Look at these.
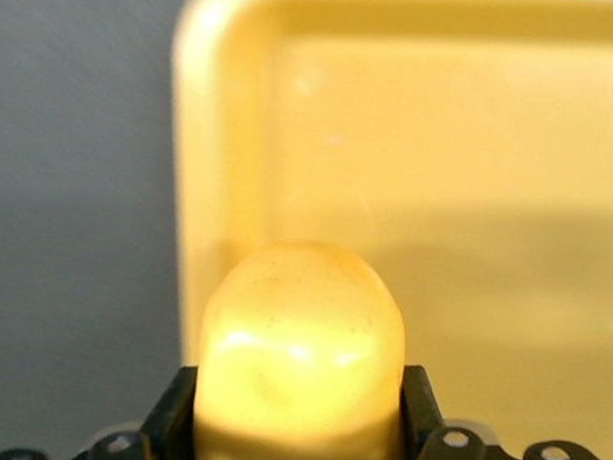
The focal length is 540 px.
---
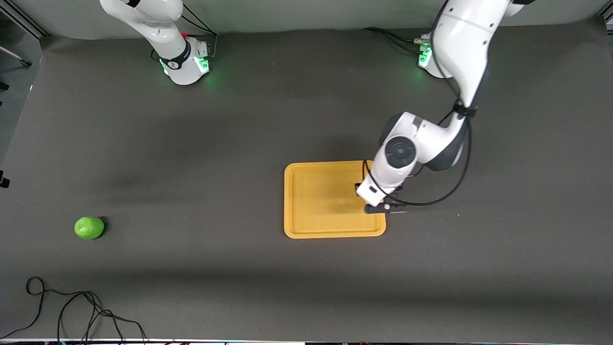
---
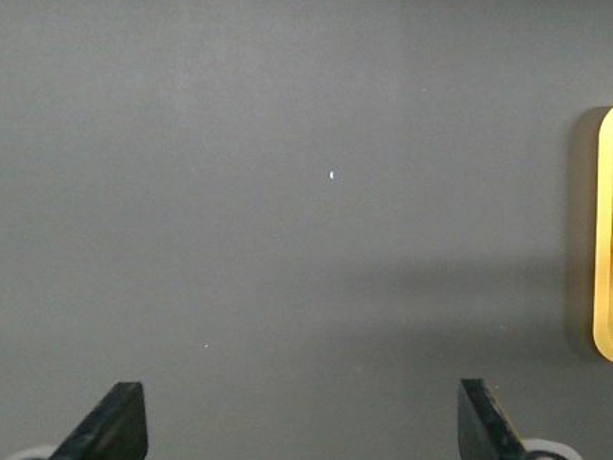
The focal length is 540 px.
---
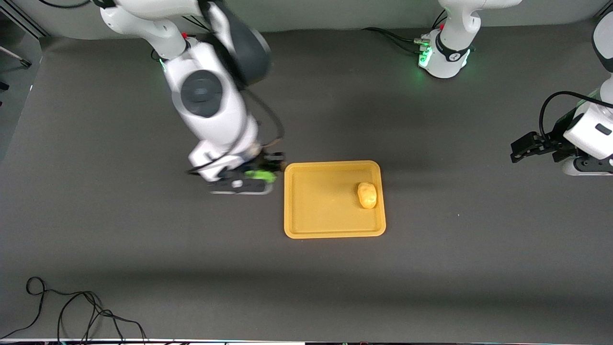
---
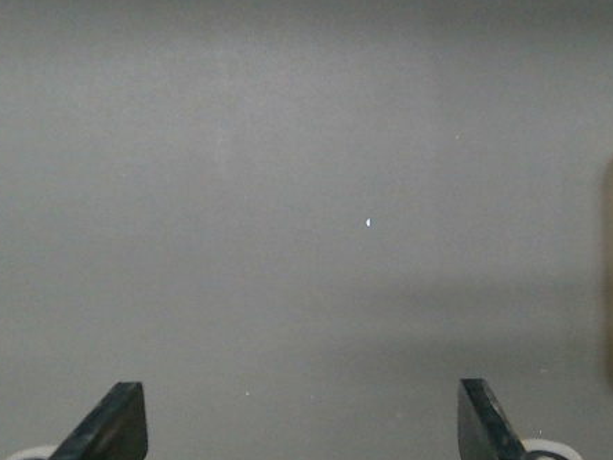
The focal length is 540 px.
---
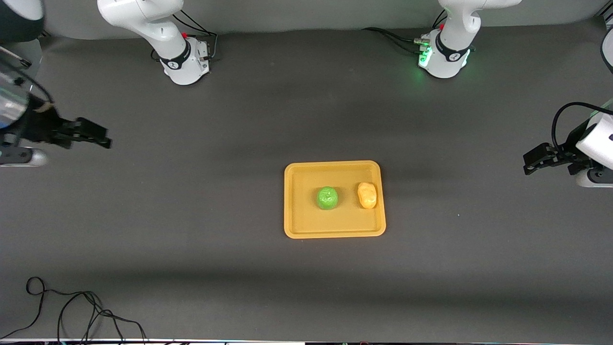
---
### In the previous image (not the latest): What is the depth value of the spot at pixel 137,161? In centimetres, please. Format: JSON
{"estimate_cm": 55.5}

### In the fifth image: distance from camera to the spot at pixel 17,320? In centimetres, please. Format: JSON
{"estimate_cm": 58.5}

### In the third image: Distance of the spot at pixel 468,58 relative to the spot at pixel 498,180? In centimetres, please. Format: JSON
{"estimate_cm": 12.4}

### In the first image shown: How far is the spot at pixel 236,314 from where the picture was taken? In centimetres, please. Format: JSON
{"estimate_cm": 14.3}

